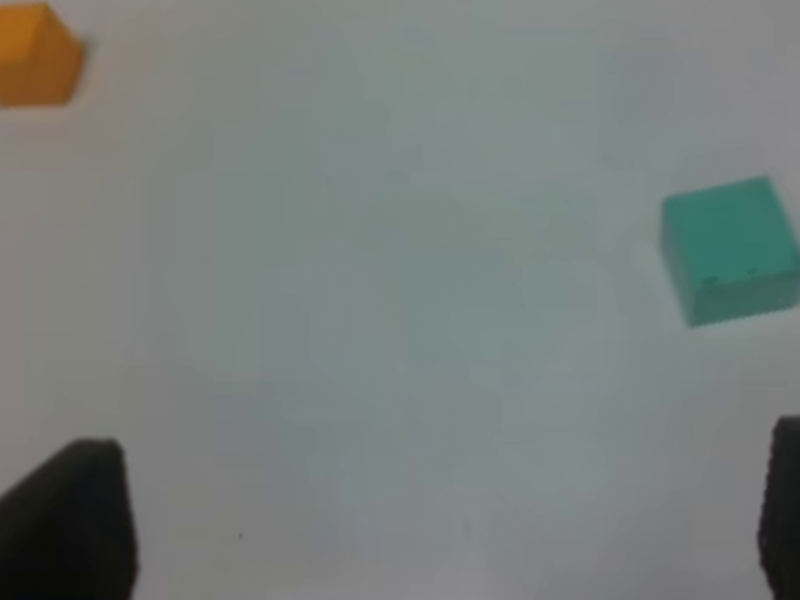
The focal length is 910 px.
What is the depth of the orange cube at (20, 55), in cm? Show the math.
Physical size ≈ 5.1 cm
Opposite edges: (19, 5), (22, 105)
Apparent size = √((22 − 19)² + (105 − 5)²) = 100 px
Distance from the camera = focal length × physical size ÷ apparent size = 910 × 5.1 ÷ 100 = 46.4 cm
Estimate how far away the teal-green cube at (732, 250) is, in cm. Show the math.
Physical size ≈ 5.0 cm
Opposite edges: (719, 187), (747, 315)
Apparent size = √((747 − 719)² + (315 − 187)²) = 131 px
Distance from the camera = focal length × physical size ÷ apparent size = 910 × 5.0 ÷ 131 = 34.7 cm
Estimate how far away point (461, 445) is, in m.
0.349
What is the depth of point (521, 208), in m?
0.398
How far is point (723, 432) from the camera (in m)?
0.334
